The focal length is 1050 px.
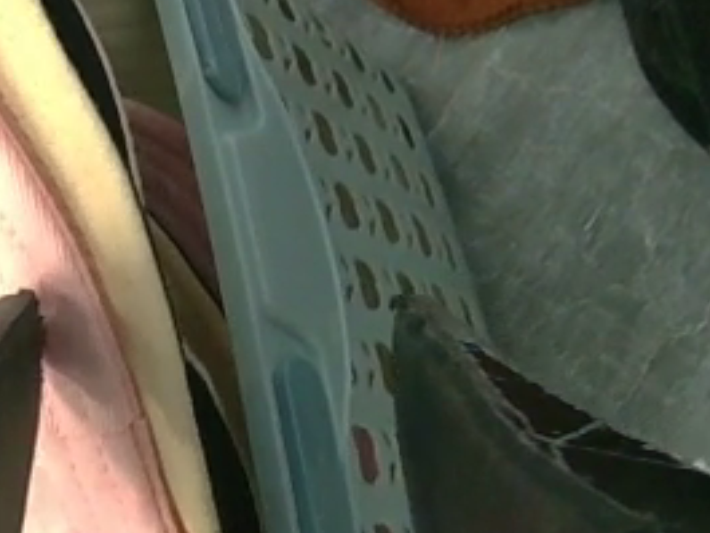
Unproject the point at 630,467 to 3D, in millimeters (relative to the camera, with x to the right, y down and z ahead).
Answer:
(23, 17, 93)

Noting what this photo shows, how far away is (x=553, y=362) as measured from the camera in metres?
0.344

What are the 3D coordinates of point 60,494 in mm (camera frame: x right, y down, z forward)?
(-43, 33, 148)

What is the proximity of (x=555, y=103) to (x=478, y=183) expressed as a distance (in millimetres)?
37

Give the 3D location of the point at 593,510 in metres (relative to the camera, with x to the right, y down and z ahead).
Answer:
(0.017, 0.018, 0.081)

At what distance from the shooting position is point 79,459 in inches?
5.72

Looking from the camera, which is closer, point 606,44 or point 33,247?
point 33,247

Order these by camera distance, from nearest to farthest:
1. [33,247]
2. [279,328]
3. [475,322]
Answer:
[33,247], [279,328], [475,322]

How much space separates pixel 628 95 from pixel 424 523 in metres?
0.240

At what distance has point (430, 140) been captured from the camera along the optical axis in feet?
1.235

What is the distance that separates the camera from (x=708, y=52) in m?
0.263

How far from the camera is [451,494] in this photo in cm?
11.8

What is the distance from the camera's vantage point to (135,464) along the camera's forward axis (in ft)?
0.472

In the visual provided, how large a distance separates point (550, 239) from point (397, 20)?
0.338ft

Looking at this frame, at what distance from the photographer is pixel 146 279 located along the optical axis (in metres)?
0.139

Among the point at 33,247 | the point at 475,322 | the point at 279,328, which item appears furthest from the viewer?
the point at 475,322

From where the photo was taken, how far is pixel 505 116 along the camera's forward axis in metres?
0.364

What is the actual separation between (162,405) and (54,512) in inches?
0.99

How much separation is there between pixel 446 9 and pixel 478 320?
0.379 feet

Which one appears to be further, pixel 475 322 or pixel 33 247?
pixel 475 322

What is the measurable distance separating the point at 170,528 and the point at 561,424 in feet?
0.215

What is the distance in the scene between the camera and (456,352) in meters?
0.123
